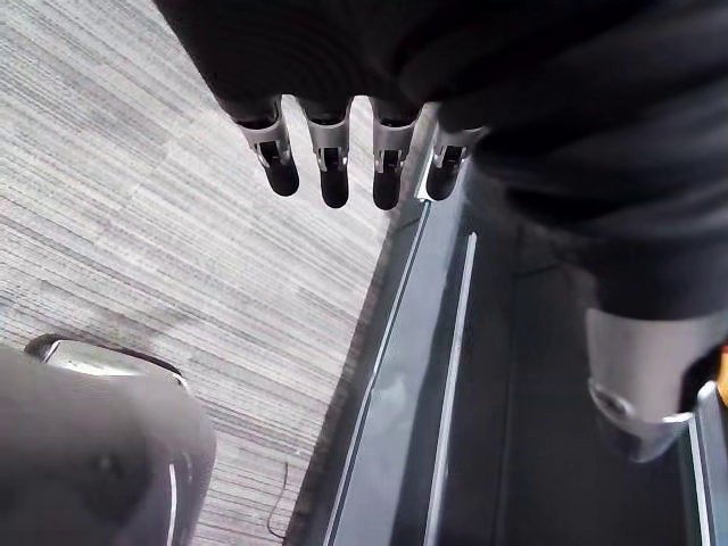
pixel (190, 447) range from camera: 169 mm
pixel (671, 166) observed depth: 52 mm
camera distance pixel (587, 400) minus pixel (461, 135): 527 mm
farther one between pixel (684, 297) and pixel (146, 170): pixel (146, 170)
camera-to-pixel (294, 304) distance: 658 mm
estimated 3D distance, pixel (684, 297) to pixel (587, 400): 693 mm
